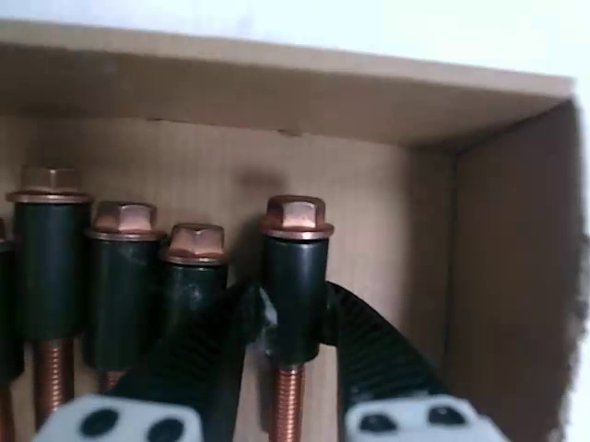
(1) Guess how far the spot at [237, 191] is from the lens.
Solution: It's 12.0 centimetres away.
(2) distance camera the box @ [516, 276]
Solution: I'd estimate 9.8 centimetres.
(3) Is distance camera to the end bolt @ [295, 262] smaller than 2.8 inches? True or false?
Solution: False.
